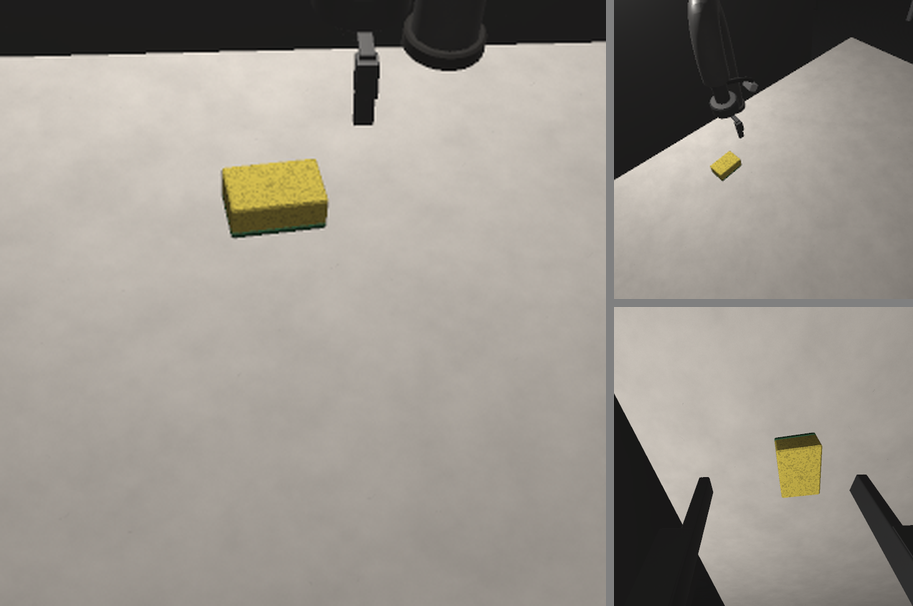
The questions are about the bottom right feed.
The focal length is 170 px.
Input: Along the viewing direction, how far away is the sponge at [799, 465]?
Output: approximately 9.4 inches
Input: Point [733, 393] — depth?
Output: approximately 8.6 inches
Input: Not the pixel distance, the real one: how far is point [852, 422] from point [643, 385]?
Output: approximately 10.8 inches
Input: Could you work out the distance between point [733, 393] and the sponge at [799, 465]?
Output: approximately 5.0 inches
